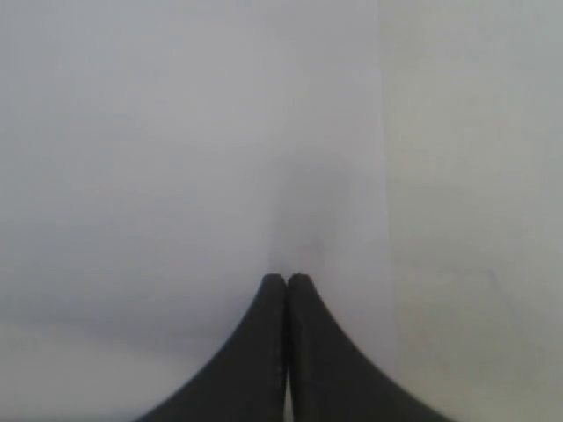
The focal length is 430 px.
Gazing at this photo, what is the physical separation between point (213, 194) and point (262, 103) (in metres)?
0.032

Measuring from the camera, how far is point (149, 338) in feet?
0.415

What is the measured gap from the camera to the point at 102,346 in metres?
0.126

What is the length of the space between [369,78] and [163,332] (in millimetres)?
99

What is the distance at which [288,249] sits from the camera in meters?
0.131

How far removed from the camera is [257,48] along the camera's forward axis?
0.135 metres

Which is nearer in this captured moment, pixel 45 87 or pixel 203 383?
pixel 203 383

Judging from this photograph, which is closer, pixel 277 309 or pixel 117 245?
pixel 277 309

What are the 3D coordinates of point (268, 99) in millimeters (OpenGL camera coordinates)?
(-4, 28, -134)

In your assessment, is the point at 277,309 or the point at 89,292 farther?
the point at 89,292

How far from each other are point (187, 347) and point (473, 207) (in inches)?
3.78

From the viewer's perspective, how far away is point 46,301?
0.126 metres

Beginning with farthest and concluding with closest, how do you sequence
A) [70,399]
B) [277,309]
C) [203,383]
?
[70,399]
[277,309]
[203,383]

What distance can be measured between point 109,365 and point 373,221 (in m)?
0.088

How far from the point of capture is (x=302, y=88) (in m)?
0.135

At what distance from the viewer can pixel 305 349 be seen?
0.262 feet

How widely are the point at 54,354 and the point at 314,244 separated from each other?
3.19 inches

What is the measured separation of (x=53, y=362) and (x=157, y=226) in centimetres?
4.8

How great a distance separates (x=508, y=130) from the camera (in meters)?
0.137

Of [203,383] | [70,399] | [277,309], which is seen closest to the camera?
[203,383]

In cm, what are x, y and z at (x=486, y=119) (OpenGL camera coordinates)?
(6.5, 2.3, -13.7)

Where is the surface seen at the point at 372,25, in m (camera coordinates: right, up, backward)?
(0.029, 0.052, -0.137)

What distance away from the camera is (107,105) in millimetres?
131
